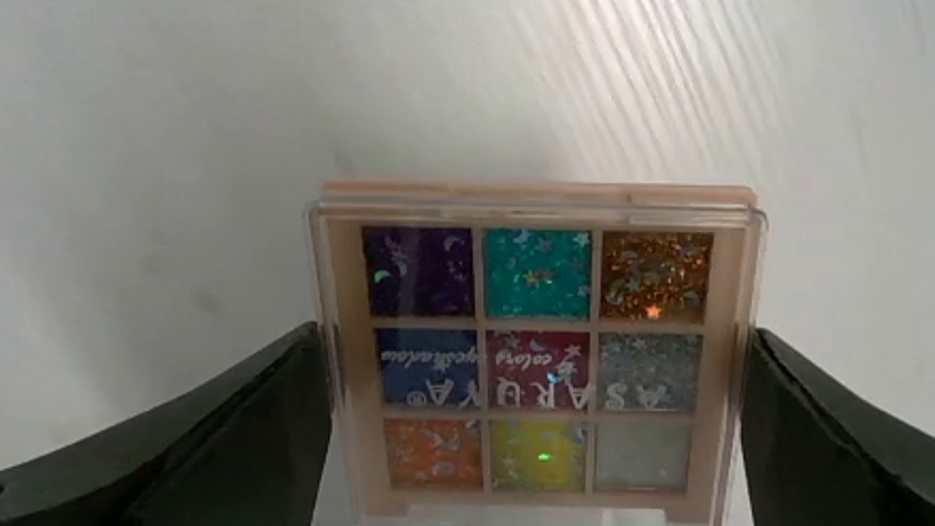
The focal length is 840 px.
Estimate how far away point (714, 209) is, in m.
0.133
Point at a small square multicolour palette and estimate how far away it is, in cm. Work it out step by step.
Location: (537, 346)
Opposite edges: (330, 361), (739, 368)
Size in pixels = √((739 - 330)² + (368 - 361)²) = 409 px
Actual size ≈ 7.0 cm
Depth = focal length · actual size / size in pixels = 840 · 7.0 / 409 = 14.4 cm
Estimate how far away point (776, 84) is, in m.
0.223
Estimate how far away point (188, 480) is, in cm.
9.0
